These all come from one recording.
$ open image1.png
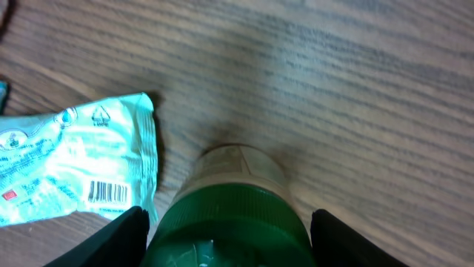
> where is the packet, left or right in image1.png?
Left
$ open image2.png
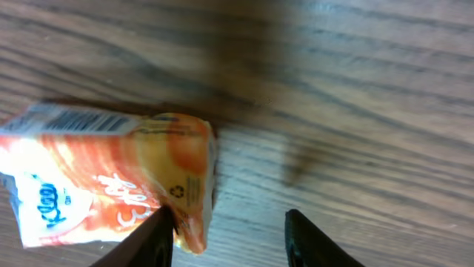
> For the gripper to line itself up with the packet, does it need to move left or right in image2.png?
Left
